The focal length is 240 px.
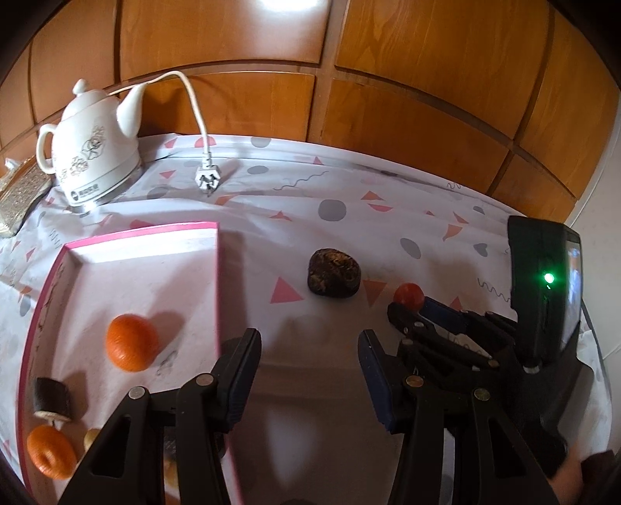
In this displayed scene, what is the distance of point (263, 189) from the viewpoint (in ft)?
0.91

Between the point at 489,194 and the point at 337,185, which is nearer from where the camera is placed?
the point at 337,185

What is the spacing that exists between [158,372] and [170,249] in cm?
10.9

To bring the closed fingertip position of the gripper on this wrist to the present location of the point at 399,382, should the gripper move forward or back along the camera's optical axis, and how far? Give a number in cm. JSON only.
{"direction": "back", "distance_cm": 5.6}

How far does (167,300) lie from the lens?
0.535ft

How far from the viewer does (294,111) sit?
0.31 m

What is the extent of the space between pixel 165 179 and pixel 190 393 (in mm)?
313

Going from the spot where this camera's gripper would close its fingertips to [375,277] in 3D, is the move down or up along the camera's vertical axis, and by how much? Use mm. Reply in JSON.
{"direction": "up", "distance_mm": 29}

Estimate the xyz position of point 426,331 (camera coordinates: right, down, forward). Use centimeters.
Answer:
(7.8, 3.9, 13.9)

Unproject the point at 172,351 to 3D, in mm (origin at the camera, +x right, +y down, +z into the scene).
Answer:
(-94, 56, 140)

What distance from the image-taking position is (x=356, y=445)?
12.2 centimetres

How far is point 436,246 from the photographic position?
26.5 cm

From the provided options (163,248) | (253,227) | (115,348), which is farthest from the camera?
(253,227)

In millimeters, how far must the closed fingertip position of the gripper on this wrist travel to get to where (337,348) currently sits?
48

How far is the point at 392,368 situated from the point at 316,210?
0.646 ft

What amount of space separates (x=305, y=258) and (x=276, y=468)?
6.72 inches

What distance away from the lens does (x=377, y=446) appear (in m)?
0.12

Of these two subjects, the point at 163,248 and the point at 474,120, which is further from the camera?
the point at 474,120

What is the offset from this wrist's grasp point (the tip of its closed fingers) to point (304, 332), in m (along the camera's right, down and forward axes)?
(-0.002, 0.010, 0.040)

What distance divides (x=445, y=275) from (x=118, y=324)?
0.30m

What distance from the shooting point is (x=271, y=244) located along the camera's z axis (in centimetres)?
21.9

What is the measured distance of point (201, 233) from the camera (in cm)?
18.6

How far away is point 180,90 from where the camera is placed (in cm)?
26.1

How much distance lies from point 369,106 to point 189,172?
28.7 centimetres

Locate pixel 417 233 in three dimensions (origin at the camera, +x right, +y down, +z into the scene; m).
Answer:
(0.134, -0.046, 0.267)

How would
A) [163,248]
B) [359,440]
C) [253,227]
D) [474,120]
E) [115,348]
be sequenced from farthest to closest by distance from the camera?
[474,120]
[253,227]
[163,248]
[359,440]
[115,348]

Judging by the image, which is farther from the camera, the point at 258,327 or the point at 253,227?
the point at 253,227
